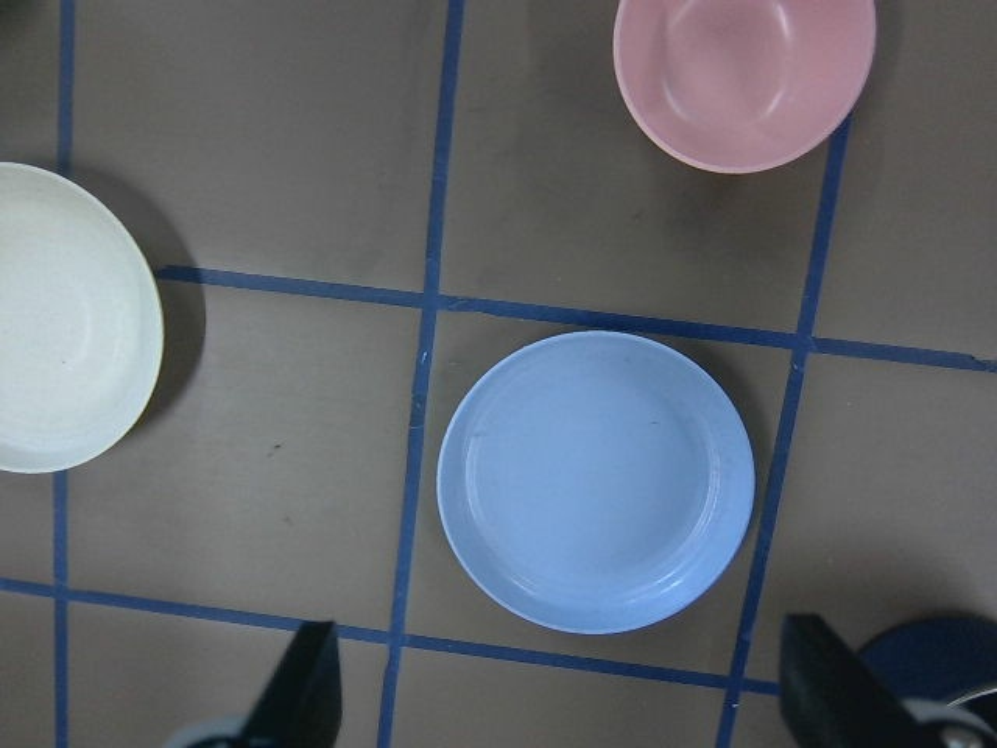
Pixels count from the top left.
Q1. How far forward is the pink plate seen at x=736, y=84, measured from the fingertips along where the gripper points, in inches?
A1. 11.4

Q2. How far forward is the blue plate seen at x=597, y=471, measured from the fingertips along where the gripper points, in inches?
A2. 12.4

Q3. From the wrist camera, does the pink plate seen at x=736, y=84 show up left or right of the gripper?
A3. right

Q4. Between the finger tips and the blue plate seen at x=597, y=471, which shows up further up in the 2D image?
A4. the blue plate seen at x=597, y=471

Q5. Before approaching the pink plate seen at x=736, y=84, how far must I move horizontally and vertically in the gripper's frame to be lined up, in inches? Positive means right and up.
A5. [4.9, 7.7]

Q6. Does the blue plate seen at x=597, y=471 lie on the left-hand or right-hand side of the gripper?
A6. right

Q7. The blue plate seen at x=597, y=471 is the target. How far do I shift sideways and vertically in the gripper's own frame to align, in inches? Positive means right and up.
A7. [2.0, -1.6]

